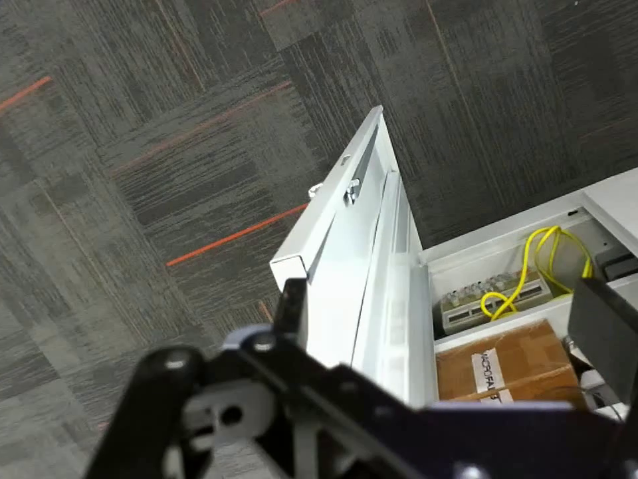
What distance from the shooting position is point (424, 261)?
137.1cm

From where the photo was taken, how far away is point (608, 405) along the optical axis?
0.894 meters

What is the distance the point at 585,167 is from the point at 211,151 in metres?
1.078

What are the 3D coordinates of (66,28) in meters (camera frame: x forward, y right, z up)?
(1.430, -0.713, 0.597)

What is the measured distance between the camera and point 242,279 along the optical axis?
5.404 feet

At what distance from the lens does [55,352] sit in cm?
190.9

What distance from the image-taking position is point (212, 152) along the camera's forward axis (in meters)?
1.499

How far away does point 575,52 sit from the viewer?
3.969ft

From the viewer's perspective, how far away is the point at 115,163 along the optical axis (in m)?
1.567

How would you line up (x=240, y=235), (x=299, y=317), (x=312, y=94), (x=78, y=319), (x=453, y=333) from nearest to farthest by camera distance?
(x=299, y=317) < (x=453, y=333) < (x=312, y=94) < (x=240, y=235) < (x=78, y=319)

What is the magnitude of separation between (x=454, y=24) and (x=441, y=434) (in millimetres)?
1345

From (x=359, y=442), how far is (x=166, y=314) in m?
1.775

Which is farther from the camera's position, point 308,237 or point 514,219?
point 514,219

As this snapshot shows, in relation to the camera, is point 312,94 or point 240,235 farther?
point 240,235

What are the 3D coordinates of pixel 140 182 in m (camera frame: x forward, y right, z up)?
(1.579, -0.562, 0.180)

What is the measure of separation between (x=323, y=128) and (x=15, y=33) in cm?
93.0

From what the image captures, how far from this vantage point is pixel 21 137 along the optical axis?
158.9 centimetres

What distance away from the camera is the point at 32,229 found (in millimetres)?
1714

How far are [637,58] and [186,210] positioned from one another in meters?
1.341

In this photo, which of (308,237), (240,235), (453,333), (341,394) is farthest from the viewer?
(240,235)

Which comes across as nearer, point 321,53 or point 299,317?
point 299,317

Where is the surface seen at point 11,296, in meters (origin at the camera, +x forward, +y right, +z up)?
(1.840, -1.112, -0.206)

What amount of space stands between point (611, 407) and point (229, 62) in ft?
4.072
